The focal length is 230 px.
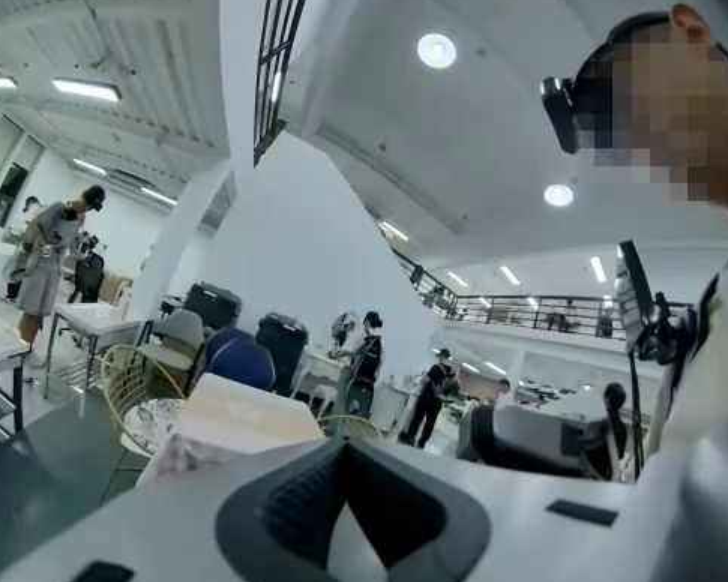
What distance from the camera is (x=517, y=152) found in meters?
3.60

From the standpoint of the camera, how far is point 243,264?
271.8 centimetres

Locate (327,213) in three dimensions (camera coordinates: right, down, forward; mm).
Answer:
(-512, -1141, 3265)

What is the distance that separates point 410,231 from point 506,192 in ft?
10.05

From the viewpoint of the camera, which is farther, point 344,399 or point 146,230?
point 146,230

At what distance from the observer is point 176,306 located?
8.689ft

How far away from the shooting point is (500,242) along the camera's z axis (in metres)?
5.58

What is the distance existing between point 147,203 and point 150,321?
369.4cm

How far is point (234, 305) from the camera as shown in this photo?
2115 mm

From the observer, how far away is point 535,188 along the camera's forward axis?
12.963 ft

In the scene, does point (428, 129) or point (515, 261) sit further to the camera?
point (515, 261)

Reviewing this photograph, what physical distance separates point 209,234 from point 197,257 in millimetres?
490

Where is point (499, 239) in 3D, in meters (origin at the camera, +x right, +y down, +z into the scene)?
(3.512, -1.424, 5.553)

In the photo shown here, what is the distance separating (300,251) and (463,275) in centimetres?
558.9

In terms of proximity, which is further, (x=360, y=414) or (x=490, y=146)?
(x=490, y=146)

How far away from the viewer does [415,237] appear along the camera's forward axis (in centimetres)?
715.8

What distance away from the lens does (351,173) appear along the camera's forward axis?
236.74 inches

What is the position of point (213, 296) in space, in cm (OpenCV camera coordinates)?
(-145.9, 1.4, 195.1)

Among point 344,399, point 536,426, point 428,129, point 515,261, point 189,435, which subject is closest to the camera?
point 536,426

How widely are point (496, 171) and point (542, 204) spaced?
47.32 inches

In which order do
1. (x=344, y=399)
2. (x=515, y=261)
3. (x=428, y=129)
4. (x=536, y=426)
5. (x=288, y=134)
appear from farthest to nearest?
1. (x=515, y=261)
2. (x=428, y=129)
3. (x=288, y=134)
4. (x=344, y=399)
5. (x=536, y=426)

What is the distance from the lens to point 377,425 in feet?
10.55

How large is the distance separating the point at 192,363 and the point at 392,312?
295.8cm
